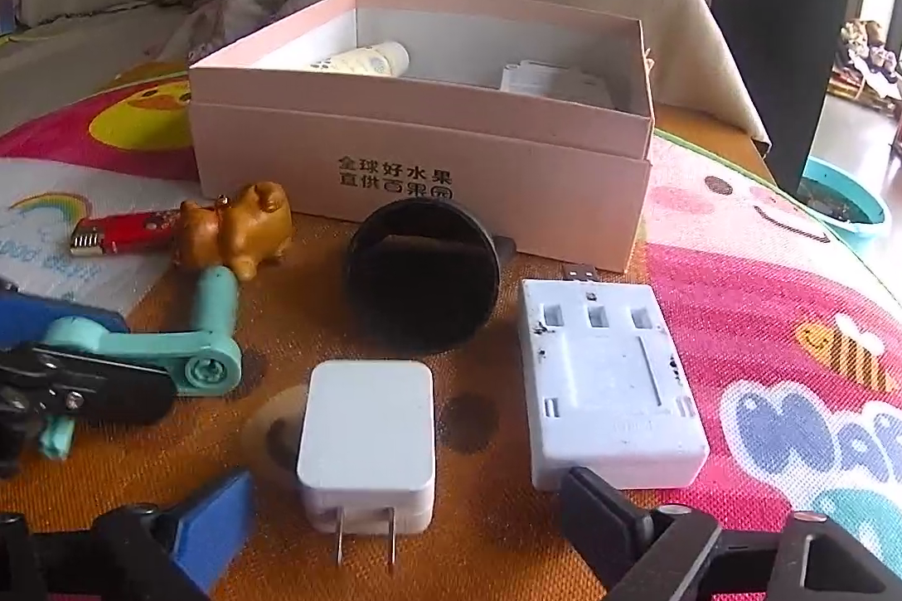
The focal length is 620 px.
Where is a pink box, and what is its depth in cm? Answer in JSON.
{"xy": [420, 161], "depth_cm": 23.7}
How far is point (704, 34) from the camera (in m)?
0.38
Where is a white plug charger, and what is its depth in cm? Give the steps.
Position in the image: (368, 445)
Edge pixels: (296, 456), (436, 464)
Size in pixels = sqrt((436 - 296)**2 + (464 - 456)**2) = 140 px
True size ~ 3.4 cm
Distance from the camera = focal length * true size / size in pixels = 620 * 3.4 / 140 = 15.1 cm
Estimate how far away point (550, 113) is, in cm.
21.0
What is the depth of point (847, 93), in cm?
229.3
